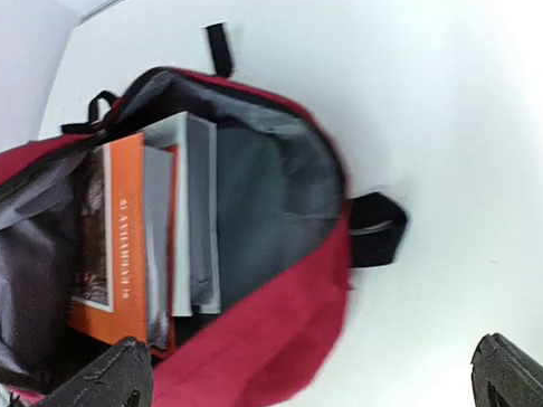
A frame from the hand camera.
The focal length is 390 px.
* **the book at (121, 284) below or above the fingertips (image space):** above
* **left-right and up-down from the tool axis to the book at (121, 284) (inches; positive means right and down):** (-6.3, 4.8)
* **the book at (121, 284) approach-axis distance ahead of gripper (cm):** 14.5
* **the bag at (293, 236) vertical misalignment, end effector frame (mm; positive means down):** 89
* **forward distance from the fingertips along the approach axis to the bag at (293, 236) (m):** 0.175
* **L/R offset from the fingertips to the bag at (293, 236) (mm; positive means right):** -19
